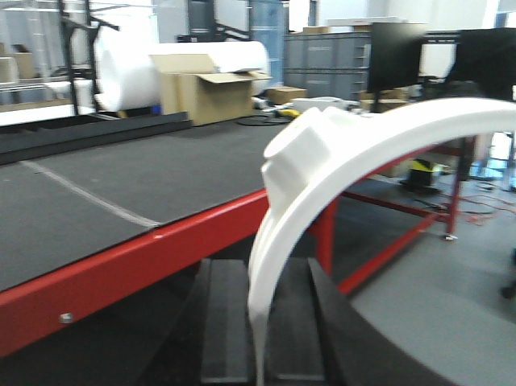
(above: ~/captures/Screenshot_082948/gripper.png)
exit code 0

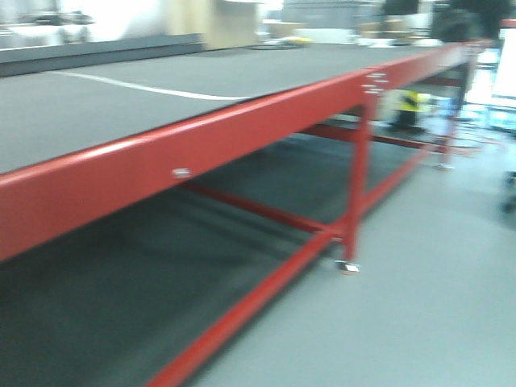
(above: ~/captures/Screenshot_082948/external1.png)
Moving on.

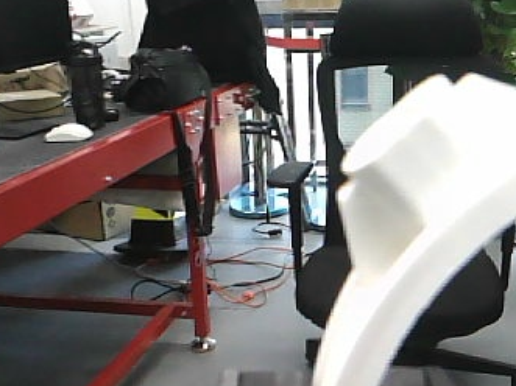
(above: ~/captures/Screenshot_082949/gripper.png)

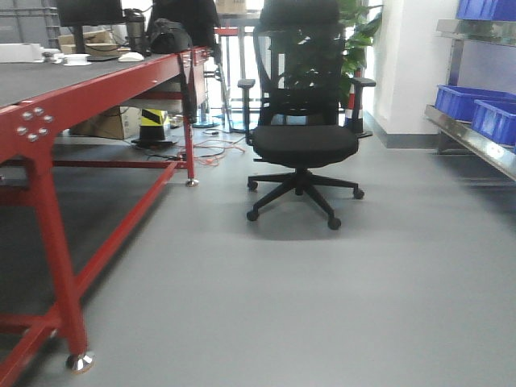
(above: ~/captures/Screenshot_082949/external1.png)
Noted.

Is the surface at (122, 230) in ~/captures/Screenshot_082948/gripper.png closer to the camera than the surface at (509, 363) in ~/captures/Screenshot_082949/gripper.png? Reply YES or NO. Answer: YES
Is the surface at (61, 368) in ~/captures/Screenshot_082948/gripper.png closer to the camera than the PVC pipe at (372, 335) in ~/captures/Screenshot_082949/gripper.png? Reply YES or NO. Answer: NO
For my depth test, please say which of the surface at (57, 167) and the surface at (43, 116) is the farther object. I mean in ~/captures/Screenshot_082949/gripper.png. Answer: surface at (43, 116)
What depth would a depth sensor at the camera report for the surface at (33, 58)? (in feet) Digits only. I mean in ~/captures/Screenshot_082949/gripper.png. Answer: 6.5
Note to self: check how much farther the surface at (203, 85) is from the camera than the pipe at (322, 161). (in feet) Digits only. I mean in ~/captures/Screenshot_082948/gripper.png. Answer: 5.6
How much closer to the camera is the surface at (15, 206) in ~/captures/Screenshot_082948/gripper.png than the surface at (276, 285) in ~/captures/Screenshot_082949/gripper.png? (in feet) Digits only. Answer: 5.7
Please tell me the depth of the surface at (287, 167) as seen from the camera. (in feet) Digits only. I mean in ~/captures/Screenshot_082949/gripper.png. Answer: 6.4
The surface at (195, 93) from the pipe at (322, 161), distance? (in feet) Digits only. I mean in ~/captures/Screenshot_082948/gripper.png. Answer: 5.7
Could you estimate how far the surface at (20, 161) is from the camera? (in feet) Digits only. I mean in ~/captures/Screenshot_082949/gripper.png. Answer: 5.4
